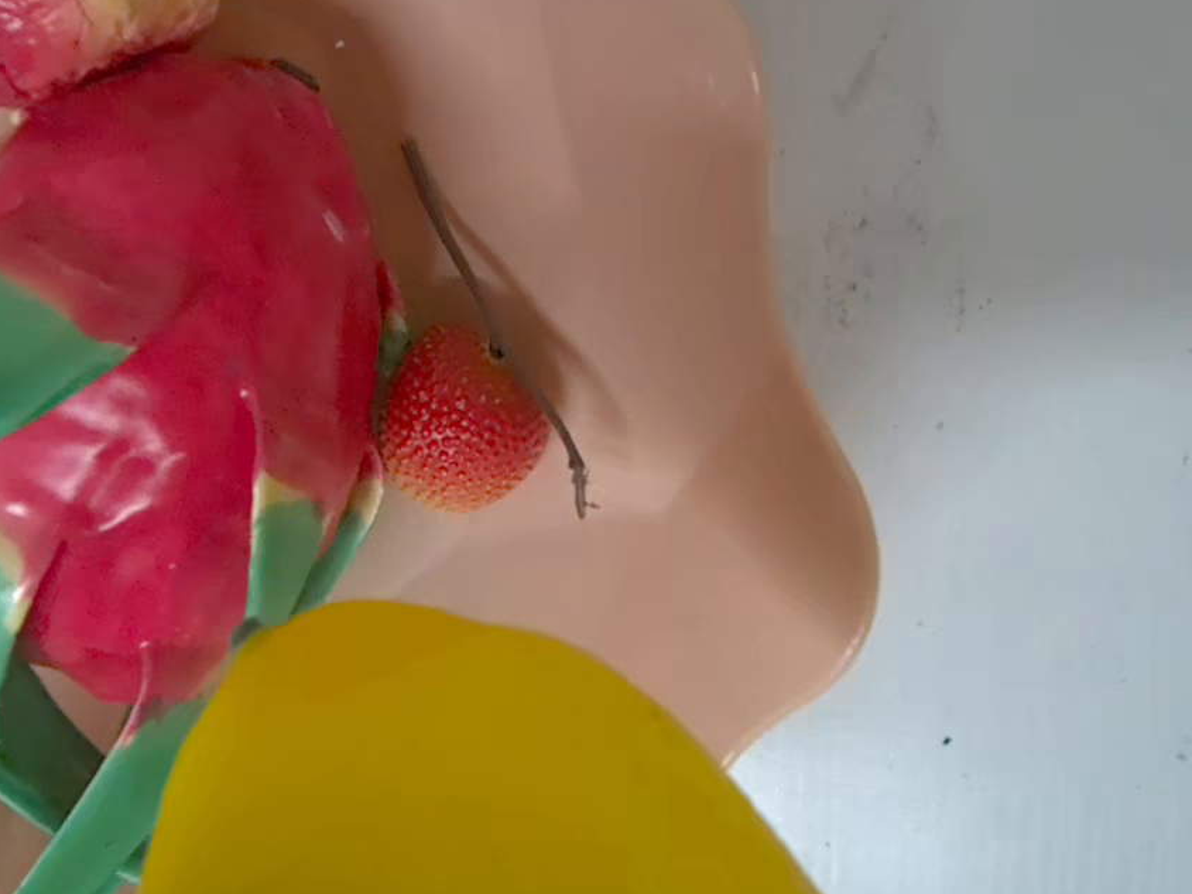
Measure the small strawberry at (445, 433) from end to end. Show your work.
True size: about 3.7 cm
Endpoints: (391, 488), (511, 368)
Size in the image = sqrt((511 - 391)^2 + (488 - 368)^2) = 170 px
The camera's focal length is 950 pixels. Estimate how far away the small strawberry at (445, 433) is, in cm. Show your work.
Depth = focal length * true size / size in the image = 950 * 3.7 / 170 = 20.7 cm
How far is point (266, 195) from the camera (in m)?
0.182
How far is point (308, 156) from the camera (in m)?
0.193
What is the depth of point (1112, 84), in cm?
21.7
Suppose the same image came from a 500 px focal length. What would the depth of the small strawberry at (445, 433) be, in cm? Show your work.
Depth = focal length * true size / size in the image = 500 * 3.7 / 170 = 10.9 cm
